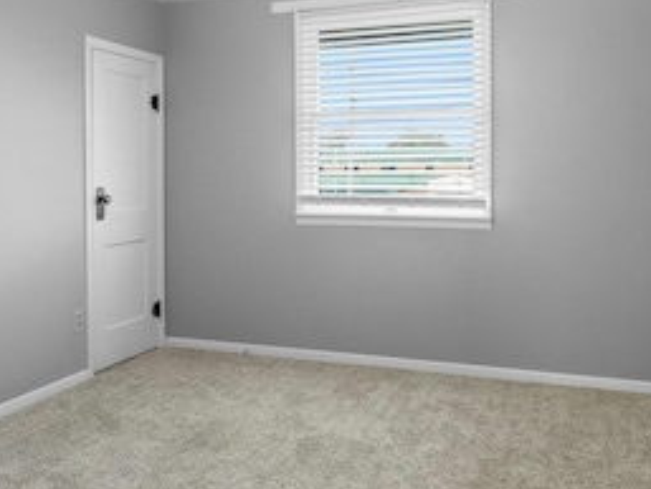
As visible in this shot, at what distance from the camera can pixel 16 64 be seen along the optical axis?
3480mm

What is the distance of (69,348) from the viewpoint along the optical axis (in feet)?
13.1

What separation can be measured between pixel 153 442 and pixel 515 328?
7.10ft

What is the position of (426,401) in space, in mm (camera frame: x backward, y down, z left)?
(-3743, 832, -548)

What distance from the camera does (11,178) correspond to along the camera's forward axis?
11.5 ft

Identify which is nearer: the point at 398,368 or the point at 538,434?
the point at 538,434

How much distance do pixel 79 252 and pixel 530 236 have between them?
2.70 m

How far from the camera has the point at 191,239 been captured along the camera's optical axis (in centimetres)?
474

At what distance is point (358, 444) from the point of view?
10.5 feet

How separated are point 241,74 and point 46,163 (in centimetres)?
143

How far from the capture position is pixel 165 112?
4680 mm

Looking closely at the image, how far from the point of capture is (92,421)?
3.47 meters

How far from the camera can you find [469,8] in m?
3.96

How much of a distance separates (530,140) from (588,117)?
342 millimetres

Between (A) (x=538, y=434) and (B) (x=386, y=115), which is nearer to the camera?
(A) (x=538, y=434)

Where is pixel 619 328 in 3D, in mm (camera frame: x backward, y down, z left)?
(-3873, 452, -1662)

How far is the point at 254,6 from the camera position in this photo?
4401 millimetres

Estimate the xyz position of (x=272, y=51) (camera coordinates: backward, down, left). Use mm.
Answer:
(-4398, -1314, 361)

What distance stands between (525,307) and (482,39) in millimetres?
1628

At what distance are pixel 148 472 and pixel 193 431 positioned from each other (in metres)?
0.44

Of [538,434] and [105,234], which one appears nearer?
[538,434]
